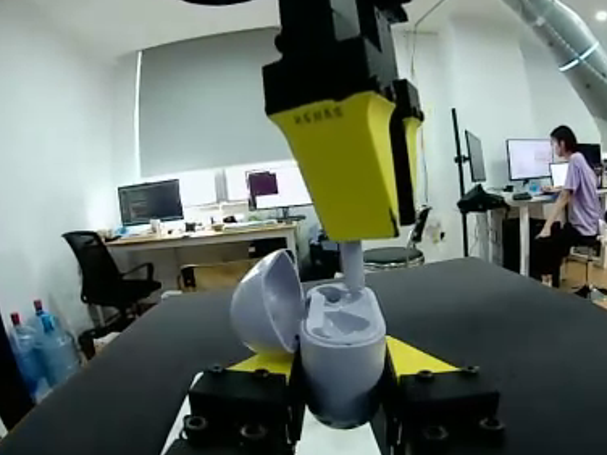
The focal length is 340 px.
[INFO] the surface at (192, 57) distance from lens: 9.3 feet
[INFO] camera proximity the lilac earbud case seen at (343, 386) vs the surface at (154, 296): the lilac earbud case seen at (343, 386)
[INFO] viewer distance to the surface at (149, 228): 8.4 feet
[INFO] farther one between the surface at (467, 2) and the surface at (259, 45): the surface at (259, 45)
